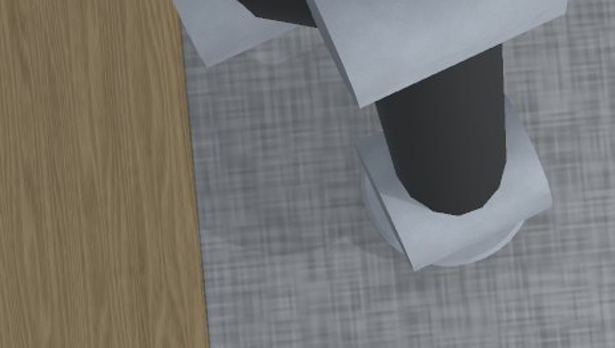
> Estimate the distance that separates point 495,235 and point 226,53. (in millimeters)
353 millimetres.
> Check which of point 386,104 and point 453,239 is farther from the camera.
Point 453,239.
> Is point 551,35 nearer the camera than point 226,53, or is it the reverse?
Point 226,53.
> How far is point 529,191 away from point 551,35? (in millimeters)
192 millimetres.
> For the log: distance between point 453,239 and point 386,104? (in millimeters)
250 millimetres.
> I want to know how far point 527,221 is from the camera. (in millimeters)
1230 millimetres.
